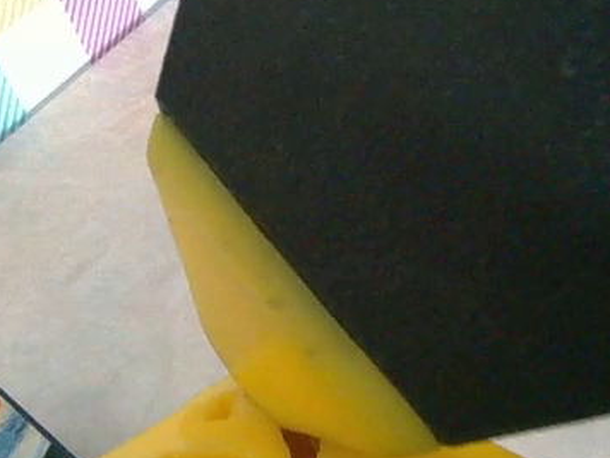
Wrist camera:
Can you tell how far the spot at pixel (254, 397) is from the camera (centimetres)?

7.7 cm.

is the camera less than 30 cm away from the spot at pixel (48, 45)

No.

Tell me how far into the scene the spot at pixel (74, 397) sits, measured from the camera. Report lengths in centimetres.

42.4 cm.

Which one is closer to the lens, the spot at pixel (60, 64) or the spot at pixel (81, 337), in this image?

The spot at pixel (81, 337).

